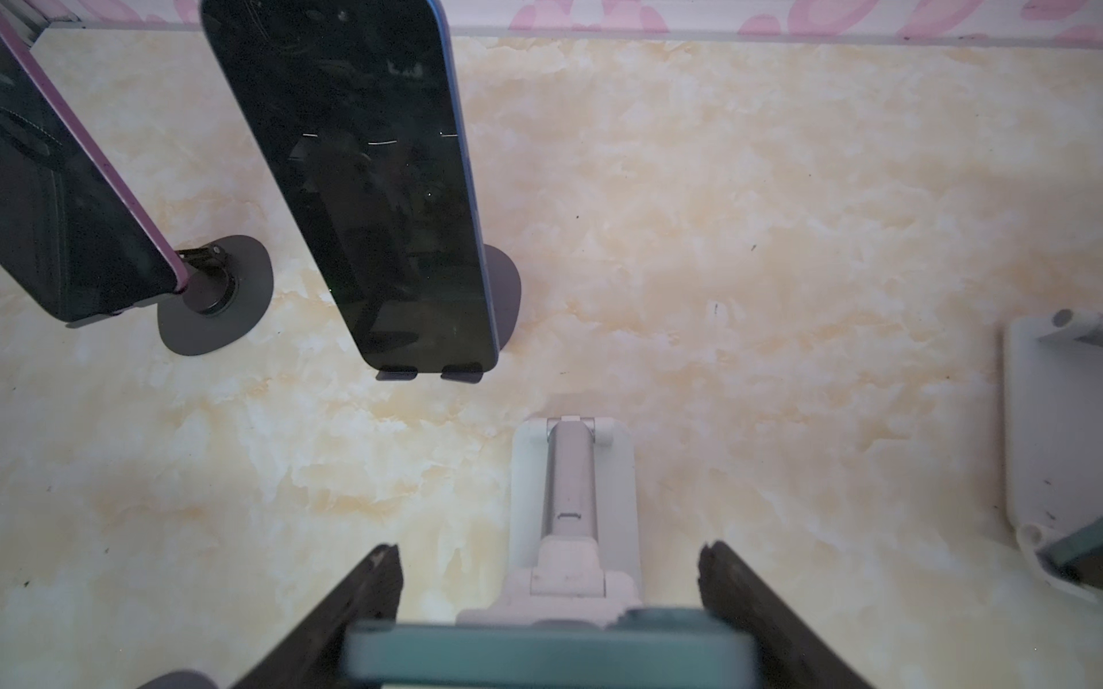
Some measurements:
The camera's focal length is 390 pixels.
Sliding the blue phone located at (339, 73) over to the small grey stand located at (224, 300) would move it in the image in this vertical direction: down.
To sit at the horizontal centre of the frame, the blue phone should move right.
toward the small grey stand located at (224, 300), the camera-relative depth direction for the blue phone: farther
